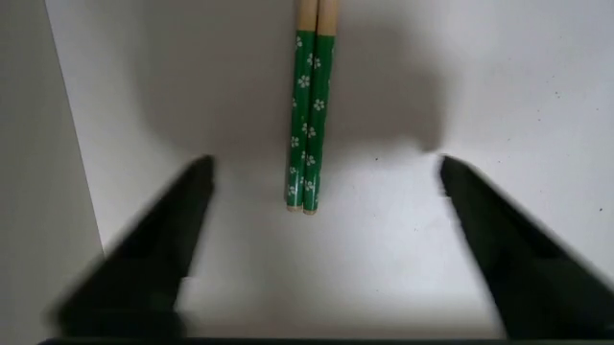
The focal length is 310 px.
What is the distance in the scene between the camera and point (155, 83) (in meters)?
0.134

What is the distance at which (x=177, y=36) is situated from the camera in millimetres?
127

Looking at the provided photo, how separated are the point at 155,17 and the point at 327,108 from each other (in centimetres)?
7.9

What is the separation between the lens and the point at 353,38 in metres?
0.126

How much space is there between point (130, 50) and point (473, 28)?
14.1 cm

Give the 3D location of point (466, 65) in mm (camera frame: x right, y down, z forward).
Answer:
(69, -46, 132)

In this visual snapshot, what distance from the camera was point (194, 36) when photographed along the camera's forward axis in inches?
4.99

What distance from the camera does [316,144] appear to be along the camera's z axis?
0.140m

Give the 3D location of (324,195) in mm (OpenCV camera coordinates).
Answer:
(10, 12, 155)

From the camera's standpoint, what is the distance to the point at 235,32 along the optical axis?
12.6cm

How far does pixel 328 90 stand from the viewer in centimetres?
13.2

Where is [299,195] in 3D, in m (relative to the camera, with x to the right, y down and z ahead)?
(-0.003, 0.011, 0.149)

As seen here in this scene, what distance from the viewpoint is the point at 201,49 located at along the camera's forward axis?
128 millimetres

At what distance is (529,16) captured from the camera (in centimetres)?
12.4
